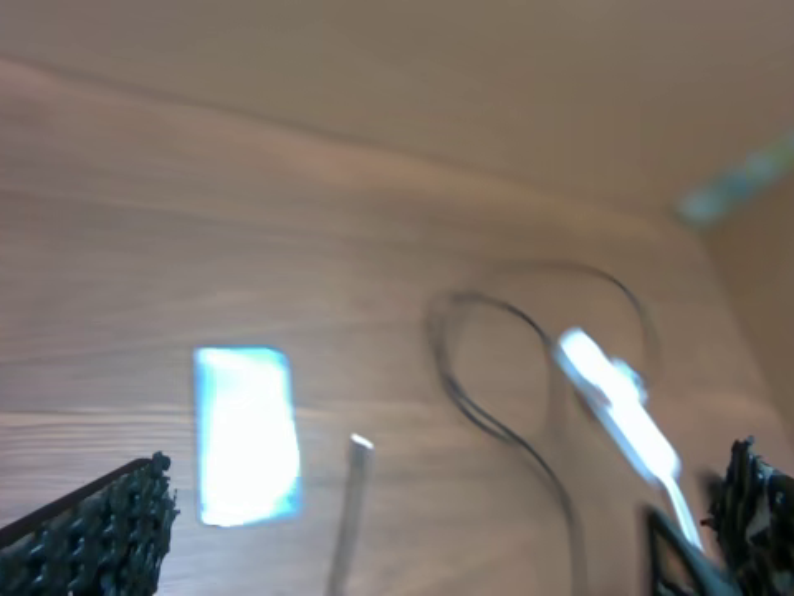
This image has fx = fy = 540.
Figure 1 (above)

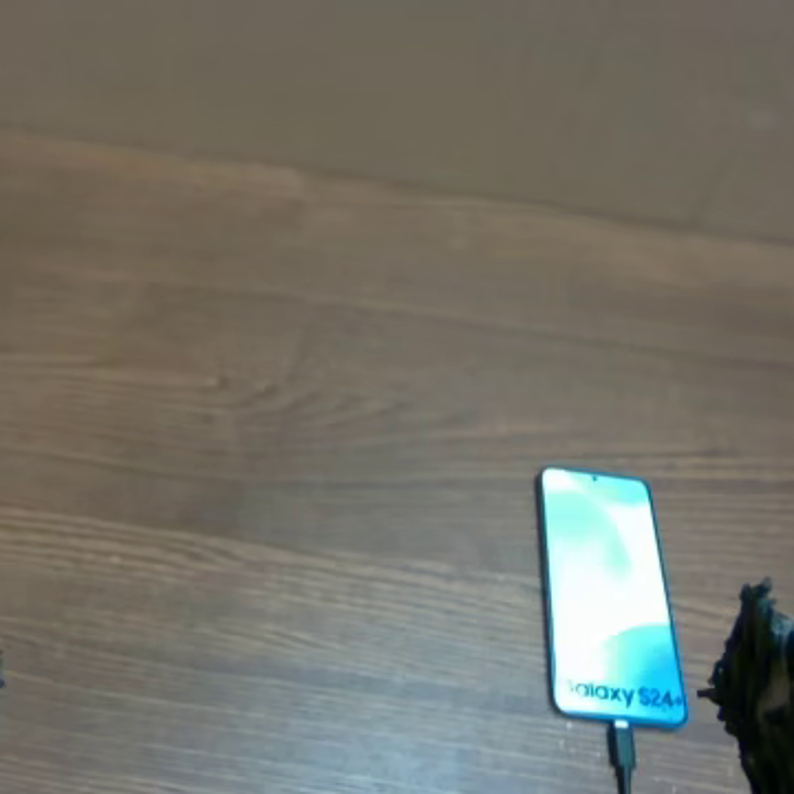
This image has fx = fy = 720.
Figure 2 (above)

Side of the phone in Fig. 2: right.
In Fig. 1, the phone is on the left.
